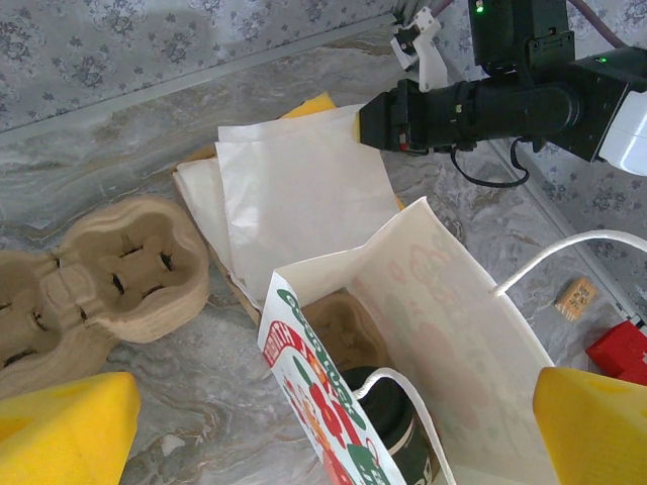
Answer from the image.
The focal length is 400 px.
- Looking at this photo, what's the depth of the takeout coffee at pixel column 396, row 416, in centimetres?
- The takeout coffee at pixel column 396, row 416 appears at a camera distance of 32 centimetres.
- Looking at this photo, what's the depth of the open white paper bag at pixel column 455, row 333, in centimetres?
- The open white paper bag at pixel column 455, row 333 appears at a camera distance of 30 centimetres.
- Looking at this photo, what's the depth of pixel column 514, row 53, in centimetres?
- Pixel column 514, row 53 appears at a camera distance of 31 centimetres.
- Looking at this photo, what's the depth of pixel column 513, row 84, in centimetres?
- Pixel column 513, row 84 appears at a camera distance of 32 centimetres.
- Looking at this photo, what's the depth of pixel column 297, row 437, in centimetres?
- Pixel column 297, row 437 appears at a camera distance of 43 centimetres.
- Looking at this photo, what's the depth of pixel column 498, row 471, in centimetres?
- Pixel column 498, row 471 appears at a camera distance of 32 centimetres.
